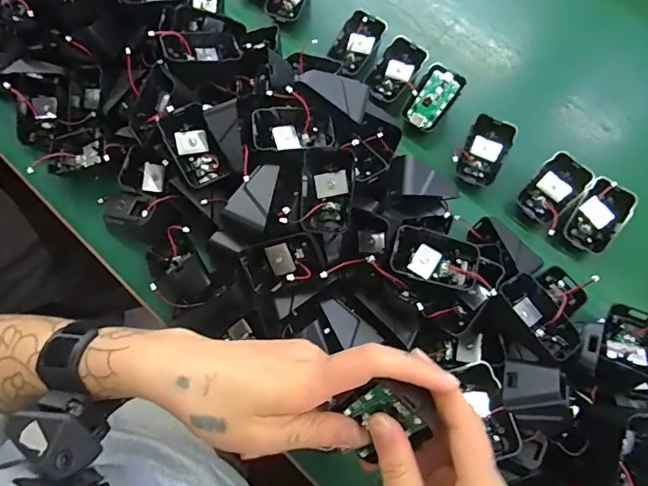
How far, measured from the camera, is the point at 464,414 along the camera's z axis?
230 mm

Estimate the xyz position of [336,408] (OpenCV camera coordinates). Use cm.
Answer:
(0.7, 9.4, 26.0)

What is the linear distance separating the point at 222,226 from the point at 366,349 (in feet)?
0.710

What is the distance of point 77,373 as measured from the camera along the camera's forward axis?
27.7cm

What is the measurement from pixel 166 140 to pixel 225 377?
242 millimetres

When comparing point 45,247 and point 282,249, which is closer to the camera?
point 282,249

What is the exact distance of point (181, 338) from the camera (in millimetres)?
284

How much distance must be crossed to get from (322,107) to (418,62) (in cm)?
15.8

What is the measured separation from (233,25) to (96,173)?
208mm

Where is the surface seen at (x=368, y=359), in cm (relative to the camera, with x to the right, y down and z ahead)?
(2.3, 6.0, 23.5)

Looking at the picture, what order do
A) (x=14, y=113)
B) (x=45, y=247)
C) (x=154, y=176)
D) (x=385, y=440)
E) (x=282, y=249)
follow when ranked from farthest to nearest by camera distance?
(x=45, y=247)
(x=14, y=113)
(x=154, y=176)
(x=282, y=249)
(x=385, y=440)

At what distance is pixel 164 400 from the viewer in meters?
0.253

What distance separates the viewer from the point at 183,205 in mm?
448

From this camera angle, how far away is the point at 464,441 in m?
0.229

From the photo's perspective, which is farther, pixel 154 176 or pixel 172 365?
pixel 154 176

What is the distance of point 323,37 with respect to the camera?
1.957ft

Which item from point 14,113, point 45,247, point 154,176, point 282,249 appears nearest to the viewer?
point 282,249

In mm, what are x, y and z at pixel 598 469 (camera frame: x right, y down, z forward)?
(205, 169, 341)

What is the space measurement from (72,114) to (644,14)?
74.8 cm

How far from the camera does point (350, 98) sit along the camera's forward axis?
16.28 inches

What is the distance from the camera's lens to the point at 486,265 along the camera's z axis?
1.242 feet

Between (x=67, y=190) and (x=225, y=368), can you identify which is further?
(x=67, y=190)

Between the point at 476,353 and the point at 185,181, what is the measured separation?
296mm
